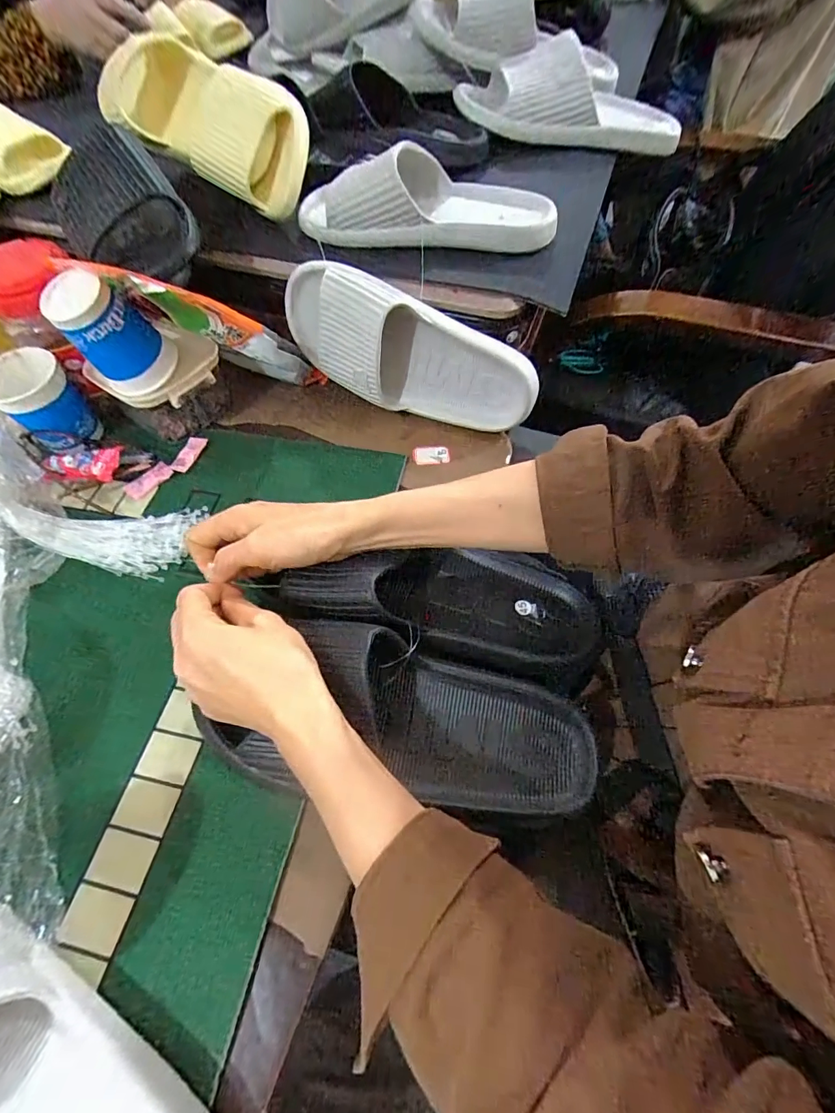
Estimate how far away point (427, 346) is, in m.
0.412
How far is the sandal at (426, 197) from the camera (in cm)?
44.4
